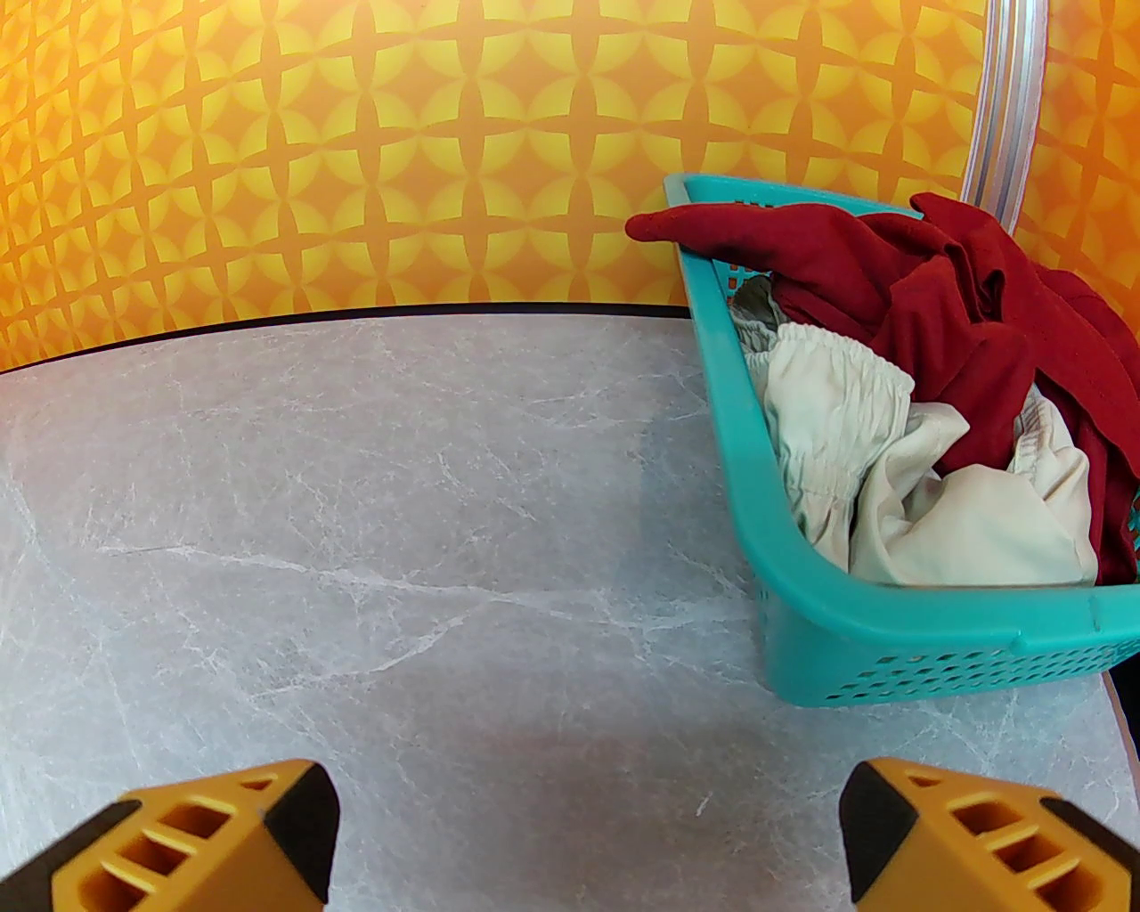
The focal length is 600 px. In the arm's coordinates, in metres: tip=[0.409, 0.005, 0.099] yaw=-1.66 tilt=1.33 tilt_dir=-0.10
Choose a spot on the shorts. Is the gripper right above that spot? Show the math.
Shorts: at (936, 507)
Spot straight below the gripper: (569, 881)
Error right in the image ≈ 0.101 m
Error up in the image ≈ 0.070 m
Image right, in the arm's axes = (cos(yaw), sin(yaw)) = (cos(-1.66), sin(-1.66)) = (-0.089, -0.996)
Image up, in the arm's axes = (-sin(yaw), cos(yaw)) = (0.996, -0.089)
Move = error right × image right + error up × image up = 0.101 × (-0.089, -0.996) + 0.070 × (0.996, -0.089) = (0.061, -0.107) m
Goal = tip + move = (0.409, 0.005) + (0.061, -0.107) = (0.470, -0.102) m
Distance to move = √(0.061² + (-0.107)²) = 0.123 m
Lined up (within 0.02 m)? 0.123 ≥ 0.02, so no
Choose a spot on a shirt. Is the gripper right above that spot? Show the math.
Shirt: at (936, 287)
Spot straight below the gripper: (569, 881)
Error right in the image ≈ 0.127 m
Error up in the image ≈ 0.142 m
Image right, in the arm's axes = (cos(yaw), sin(yaw)) = (cos(-1.66), sin(-1.66)) = (-0.089, -0.996)
Image up, in the arm's axes = (-sin(yaw), cos(yaw)) = (0.996, -0.089)
Move = error right × image right + error up × image up = 0.127 × (-0.089, -0.996) + 0.142 × (0.996, -0.089) = (0.130, -0.139) m
Goal = tip + move = (0.409, 0.005) + (0.130, -0.139) = (0.539, -0.134) m
Distance to move = √(0.130² + (-0.139)²) = 0.190 m
Lined up (within 0.02 m)? 0.190 ≥ 0.02, so no
